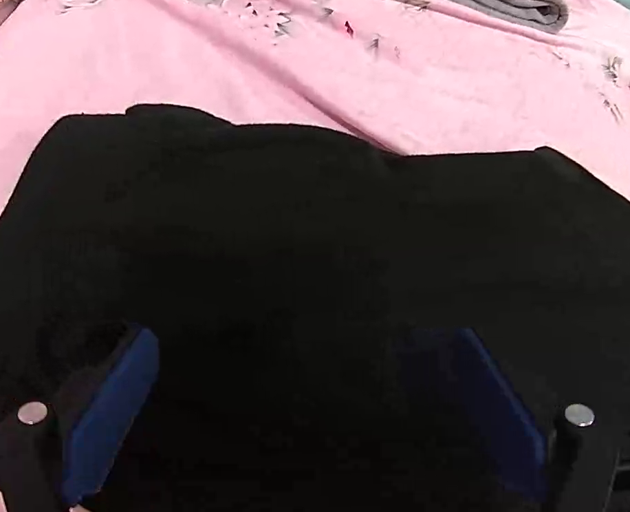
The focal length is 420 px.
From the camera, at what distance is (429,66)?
0.938 feet

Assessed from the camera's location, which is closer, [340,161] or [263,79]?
[340,161]

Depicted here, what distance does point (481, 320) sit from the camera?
166 mm

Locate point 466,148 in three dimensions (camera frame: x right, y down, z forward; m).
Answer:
(0.097, -0.066, 0.252)

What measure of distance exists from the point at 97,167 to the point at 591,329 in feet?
0.78

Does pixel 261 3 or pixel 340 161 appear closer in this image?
pixel 340 161

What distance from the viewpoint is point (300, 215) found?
0.15 meters

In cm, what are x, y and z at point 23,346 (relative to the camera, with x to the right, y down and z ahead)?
(-10.0, 3.4, 11.9)

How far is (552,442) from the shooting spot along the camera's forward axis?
69 millimetres

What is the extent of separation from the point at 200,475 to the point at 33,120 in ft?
0.67

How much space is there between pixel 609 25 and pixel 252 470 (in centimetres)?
65.9

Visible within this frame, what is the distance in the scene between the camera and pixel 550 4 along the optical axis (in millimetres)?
333

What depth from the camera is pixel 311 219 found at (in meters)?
0.16

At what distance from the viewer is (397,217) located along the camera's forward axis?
6.72 inches

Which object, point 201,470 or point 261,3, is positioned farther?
point 261,3

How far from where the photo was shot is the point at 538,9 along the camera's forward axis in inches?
13.75

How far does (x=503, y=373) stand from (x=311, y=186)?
102mm

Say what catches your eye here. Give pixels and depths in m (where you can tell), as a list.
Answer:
- pink floral bed cover (194,65): 0.237 m
- black fleece pants (339,299)
